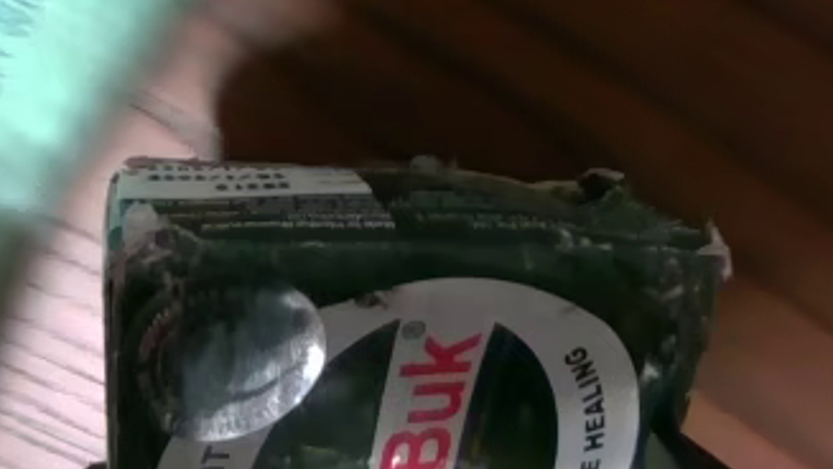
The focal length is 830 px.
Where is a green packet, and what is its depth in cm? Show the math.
Position in the image: (408, 342)
Endpoints: (110, 418), (648, 428)
Size in the image = sqrt((648 - 110)^2 + (428 - 418)^2) = 538 px
Real size: about 5.3 cm
Depth = focal length * real size / size in the image = 830 * 5.3 / 538 = 8.2 cm
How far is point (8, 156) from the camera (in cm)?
8.2
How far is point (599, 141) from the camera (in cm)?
10.5
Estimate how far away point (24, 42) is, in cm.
7.6
